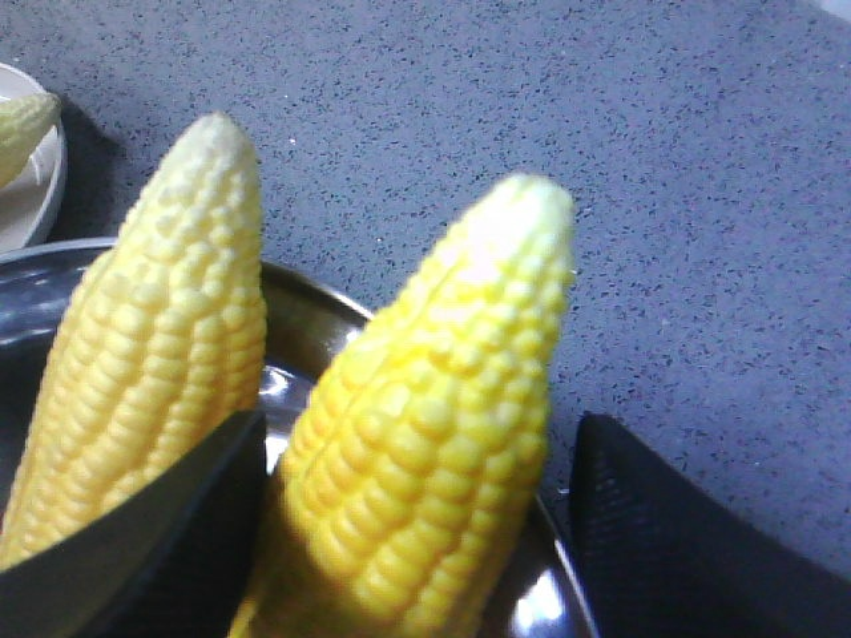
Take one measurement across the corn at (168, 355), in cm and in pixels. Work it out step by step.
Real size ≈ 4.2 cm
Edges: (59, 325), (258, 380)
Size in the image = √((258 - 59)² + (380 - 325)²) = 206 px
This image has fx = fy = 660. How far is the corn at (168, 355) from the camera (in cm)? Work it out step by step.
Depth = focal length · real size / size in the image = 660 · 4.2 / 206 = 13.5 cm
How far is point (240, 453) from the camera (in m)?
0.101
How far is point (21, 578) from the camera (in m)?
0.067
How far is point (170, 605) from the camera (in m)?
0.076
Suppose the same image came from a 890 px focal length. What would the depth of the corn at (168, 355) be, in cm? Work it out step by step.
Depth = focal length · real size / size in the image = 890 · 4.2 / 206 = 18.1 cm
